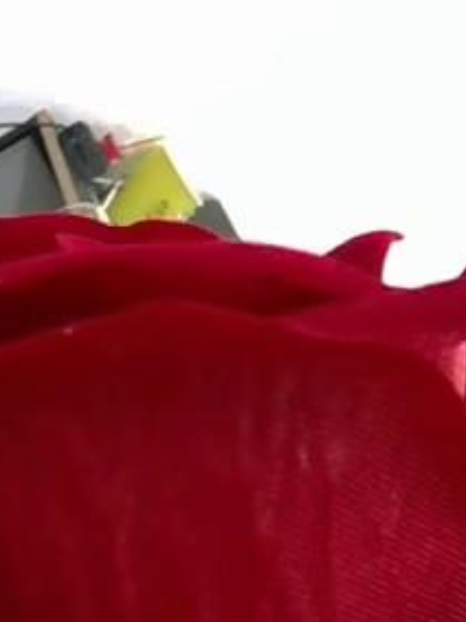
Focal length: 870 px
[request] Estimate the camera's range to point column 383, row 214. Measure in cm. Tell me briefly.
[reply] Seen from the camera, point column 383, row 214 lies at a depth of 288.3 cm.
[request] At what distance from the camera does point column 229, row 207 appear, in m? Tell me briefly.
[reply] In this image, the depth of point column 229, row 207 is roughly 2.650 m.
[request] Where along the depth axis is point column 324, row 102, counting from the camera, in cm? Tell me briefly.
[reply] Point column 324, row 102 lies at roughly 242.7 cm from the camera.
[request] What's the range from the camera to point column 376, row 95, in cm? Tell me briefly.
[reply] The z-distance from the camera to point column 376, row 95 is 245.8 cm.
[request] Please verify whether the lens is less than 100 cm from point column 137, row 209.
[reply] No.
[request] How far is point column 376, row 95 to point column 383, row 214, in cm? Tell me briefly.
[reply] Taking depth into account, point column 376, row 95 and point column 383, row 214 are 51.0 cm apart.
